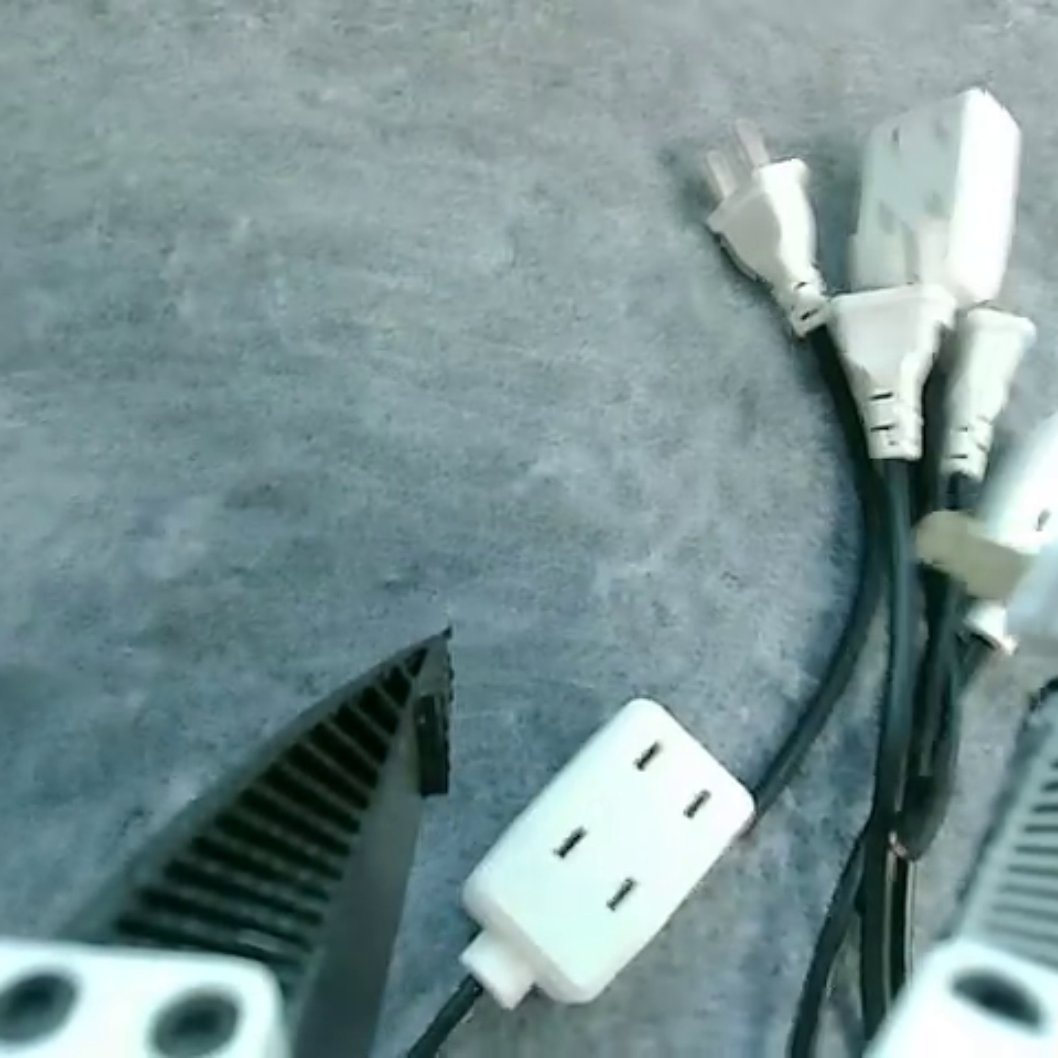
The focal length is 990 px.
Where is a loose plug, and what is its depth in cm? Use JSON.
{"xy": [768, 210], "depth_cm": 23.0}
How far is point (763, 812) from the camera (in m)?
0.19
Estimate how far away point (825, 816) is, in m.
0.19
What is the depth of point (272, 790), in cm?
10.1
